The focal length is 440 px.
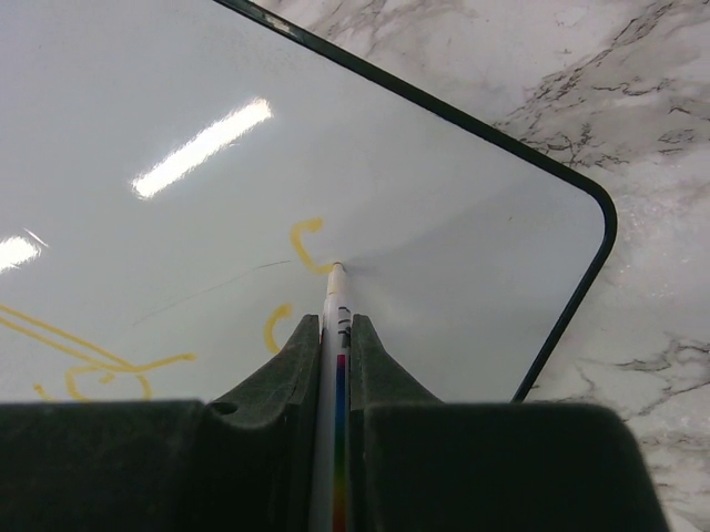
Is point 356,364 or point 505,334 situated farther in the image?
point 505,334

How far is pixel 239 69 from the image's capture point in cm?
16.5

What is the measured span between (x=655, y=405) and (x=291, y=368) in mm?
198

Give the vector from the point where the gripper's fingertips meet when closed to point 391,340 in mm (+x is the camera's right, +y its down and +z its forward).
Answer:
(21, 14, 53)

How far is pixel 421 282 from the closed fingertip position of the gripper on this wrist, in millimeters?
59

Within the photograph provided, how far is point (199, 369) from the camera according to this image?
0.645 ft

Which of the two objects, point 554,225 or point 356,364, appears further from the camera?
point 554,225

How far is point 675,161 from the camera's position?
207 millimetres

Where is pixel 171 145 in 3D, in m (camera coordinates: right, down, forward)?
(-0.073, -0.048, 0.170)

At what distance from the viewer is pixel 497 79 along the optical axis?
24.8 centimetres

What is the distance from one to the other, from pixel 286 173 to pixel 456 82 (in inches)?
5.55

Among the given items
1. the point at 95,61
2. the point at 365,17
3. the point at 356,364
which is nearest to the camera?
the point at 356,364

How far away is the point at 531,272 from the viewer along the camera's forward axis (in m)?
0.198

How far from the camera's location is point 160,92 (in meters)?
0.165

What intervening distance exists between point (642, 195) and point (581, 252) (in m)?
0.050

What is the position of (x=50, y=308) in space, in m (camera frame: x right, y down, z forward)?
(-0.130, 0.017, 0.182)

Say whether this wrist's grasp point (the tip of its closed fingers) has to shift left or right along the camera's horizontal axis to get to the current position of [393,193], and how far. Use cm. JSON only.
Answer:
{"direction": "right", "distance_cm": 2.1}

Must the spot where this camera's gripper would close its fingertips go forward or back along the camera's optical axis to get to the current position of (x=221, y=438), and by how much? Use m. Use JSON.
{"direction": "back", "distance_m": 0.105}

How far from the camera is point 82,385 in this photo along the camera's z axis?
19.3 centimetres

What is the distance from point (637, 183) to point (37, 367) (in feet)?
0.963

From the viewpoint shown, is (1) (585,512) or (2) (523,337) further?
(2) (523,337)

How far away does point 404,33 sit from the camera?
0.276 m

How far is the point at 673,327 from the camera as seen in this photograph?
0.205 metres

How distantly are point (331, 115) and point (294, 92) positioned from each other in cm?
1.7

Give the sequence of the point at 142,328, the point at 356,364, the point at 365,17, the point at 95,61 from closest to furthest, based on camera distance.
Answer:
the point at 356,364, the point at 95,61, the point at 142,328, the point at 365,17

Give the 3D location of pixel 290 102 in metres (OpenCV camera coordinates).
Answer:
(-0.027, -0.065, 0.170)

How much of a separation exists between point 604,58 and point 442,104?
11.4 centimetres
